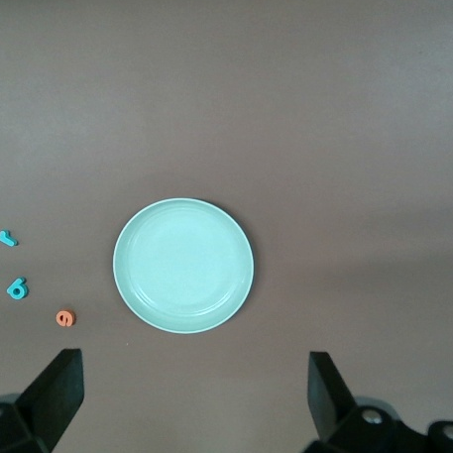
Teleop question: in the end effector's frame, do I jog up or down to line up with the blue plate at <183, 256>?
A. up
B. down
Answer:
B. down
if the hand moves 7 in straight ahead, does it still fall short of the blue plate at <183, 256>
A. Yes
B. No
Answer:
A. Yes
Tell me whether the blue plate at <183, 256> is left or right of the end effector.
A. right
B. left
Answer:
B. left
